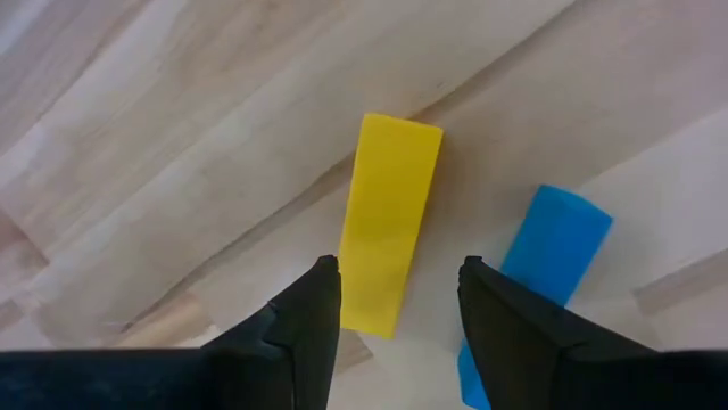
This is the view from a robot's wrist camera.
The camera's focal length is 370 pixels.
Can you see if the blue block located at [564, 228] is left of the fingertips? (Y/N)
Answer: N
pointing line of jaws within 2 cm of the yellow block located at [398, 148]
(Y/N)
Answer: N
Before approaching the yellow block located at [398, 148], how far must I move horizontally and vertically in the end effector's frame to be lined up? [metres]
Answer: left: 0.001 m, then up: 0.034 m
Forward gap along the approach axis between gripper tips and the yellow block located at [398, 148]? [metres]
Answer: ~0.014 m
